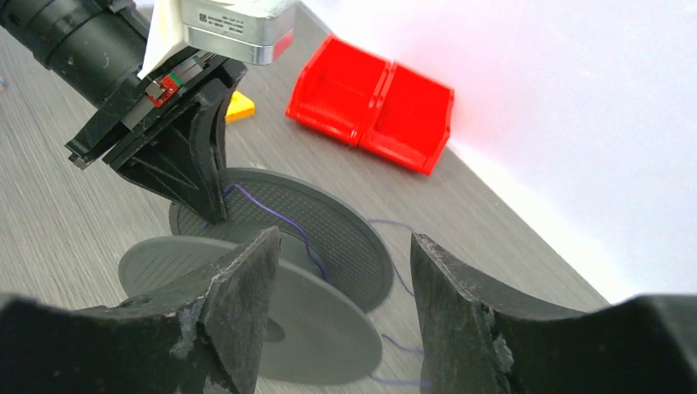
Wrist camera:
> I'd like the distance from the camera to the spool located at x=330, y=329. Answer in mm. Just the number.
244
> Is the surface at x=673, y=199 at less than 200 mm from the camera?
No.
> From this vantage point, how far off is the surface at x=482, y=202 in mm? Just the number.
583
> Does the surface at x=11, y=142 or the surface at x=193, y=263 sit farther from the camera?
surface at x=11, y=142
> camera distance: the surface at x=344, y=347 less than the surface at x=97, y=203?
Yes.
